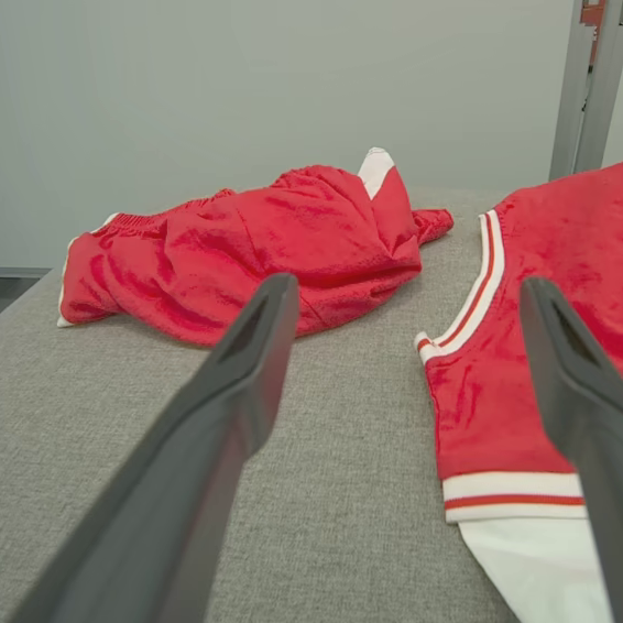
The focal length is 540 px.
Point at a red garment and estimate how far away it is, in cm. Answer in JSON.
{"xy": [174, 266], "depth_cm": 30.6}
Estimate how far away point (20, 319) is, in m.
0.338
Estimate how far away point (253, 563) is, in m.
0.195
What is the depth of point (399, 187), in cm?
38.2
